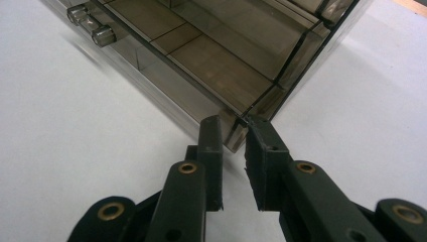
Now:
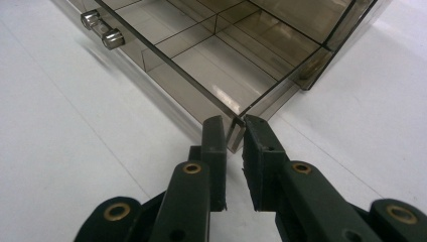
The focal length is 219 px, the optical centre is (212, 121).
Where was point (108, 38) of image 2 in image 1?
moved
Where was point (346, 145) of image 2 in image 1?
hidden
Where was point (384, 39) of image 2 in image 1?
[352, 59]
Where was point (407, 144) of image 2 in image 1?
[374, 191]
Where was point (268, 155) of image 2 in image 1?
on the gripper
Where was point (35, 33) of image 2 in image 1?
out of view
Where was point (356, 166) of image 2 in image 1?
hidden
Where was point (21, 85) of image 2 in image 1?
out of view
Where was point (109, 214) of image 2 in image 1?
on the gripper
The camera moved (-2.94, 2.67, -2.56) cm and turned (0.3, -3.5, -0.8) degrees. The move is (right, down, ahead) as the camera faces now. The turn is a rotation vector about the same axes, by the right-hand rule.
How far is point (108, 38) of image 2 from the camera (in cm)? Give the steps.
Match in image 1: it moved, so can't triangulate
Depth ≈ 11.8 cm
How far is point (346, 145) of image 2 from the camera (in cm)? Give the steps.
Match in image 1: hidden, so can't triangulate
Depth ≈ 13.9 cm
